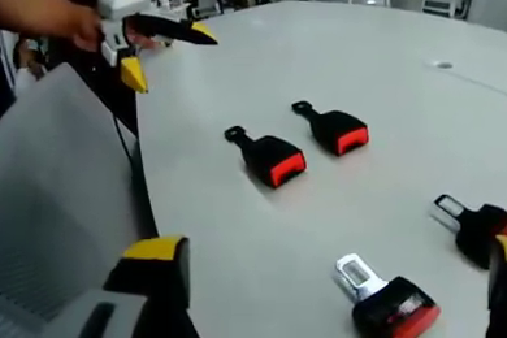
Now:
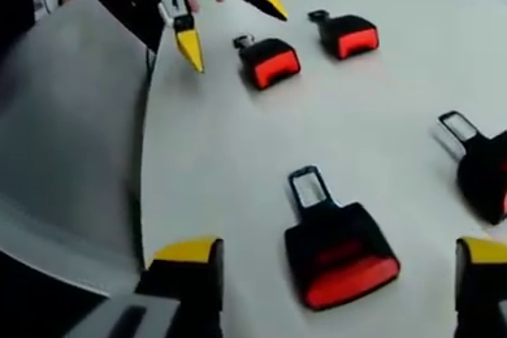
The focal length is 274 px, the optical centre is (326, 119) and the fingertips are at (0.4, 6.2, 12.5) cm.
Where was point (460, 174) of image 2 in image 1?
[459, 242]
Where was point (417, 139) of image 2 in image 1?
[418, 220]
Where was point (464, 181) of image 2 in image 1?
[463, 245]
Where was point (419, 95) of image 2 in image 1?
[409, 181]
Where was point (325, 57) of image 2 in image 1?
[323, 153]
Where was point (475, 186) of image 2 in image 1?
[472, 248]
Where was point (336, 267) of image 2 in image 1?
[401, 321]
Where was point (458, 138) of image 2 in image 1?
[451, 215]
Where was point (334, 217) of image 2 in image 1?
[386, 289]
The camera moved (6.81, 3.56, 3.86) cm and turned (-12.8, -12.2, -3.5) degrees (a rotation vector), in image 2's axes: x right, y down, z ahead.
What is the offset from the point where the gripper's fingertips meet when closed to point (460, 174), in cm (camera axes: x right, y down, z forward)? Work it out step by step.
Match in image 1: (459, 242)
Lens distortion: too large to triangulate
Depth by eye ≈ 15.5 cm
Right of the camera ≈ 8.5 cm
Down from the camera ≈ 3.5 cm
Offset = (right, down, depth) - fingertips = (8.5, 3.5, 15.5) - (0.4, 6.2, 12.5) = (8.1, -2.7, 3.0) cm
Between the fingers? no
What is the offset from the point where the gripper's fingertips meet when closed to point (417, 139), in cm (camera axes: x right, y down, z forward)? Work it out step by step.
Match in image 1: (418, 220)
Lens distortion: too large to triangulate
Depth by eye ≈ 19.4 cm
Right of the camera ≈ 6.8 cm
Down from the camera ≈ 1.5 cm
Offset = (right, down, depth) - fingertips = (6.8, 1.5, 19.4) - (0.4, 6.2, 12.5) = (6.4, -4.7, 6.9) cm
Between the fingers? no
